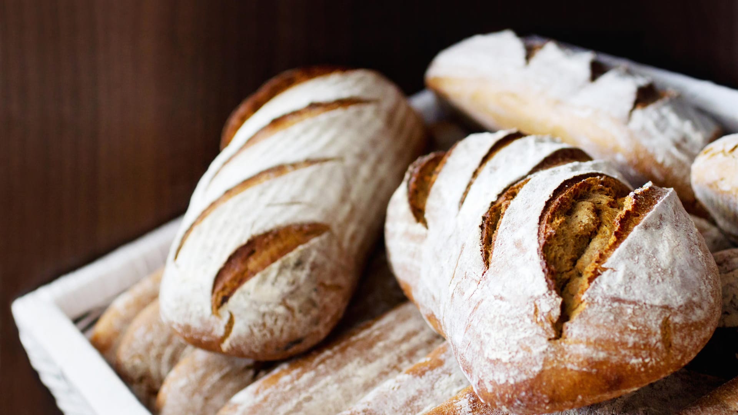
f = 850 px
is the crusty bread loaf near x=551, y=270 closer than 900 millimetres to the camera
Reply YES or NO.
YES
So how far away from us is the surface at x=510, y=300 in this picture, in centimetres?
Its depth is about 41.4 centimetres.
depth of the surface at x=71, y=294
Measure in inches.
24.0 inches, roughly.
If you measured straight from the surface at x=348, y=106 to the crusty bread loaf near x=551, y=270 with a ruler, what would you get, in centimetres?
Straight line: 23.9 centimetres.
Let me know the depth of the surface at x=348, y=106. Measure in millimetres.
Somewhere near 605 millimetres.
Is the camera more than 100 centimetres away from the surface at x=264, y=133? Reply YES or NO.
NO
